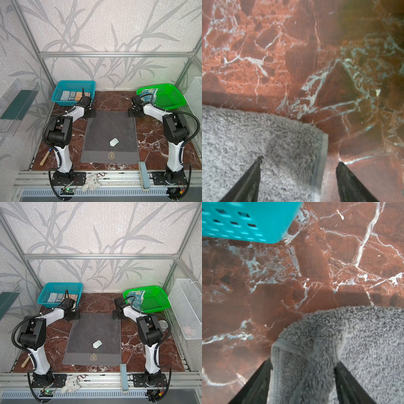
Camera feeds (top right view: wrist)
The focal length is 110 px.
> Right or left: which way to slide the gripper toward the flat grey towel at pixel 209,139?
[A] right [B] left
B
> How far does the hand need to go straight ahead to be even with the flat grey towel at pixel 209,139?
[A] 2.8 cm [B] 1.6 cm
A
